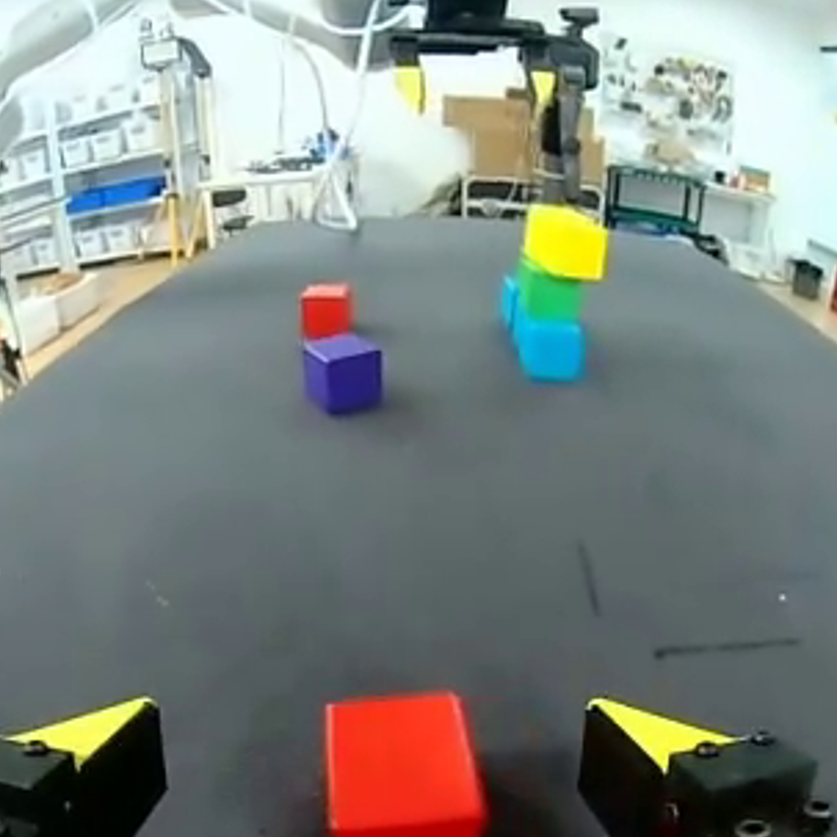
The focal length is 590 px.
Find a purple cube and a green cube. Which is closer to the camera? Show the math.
Purple cube: pixel (341, 366), depth: about 27.5 cm
Green cube: pixel (545, 296), depth: about 31.2 cm
Comparison: 27.5 < 31.2
Closer to the camera: purple cube
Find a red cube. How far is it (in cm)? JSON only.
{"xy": [404, 774], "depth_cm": 10.4}
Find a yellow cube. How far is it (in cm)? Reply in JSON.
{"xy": [562, 241], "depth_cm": 28.6}
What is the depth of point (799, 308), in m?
3.31
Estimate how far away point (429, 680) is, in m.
0.16
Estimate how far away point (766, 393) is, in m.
0.32
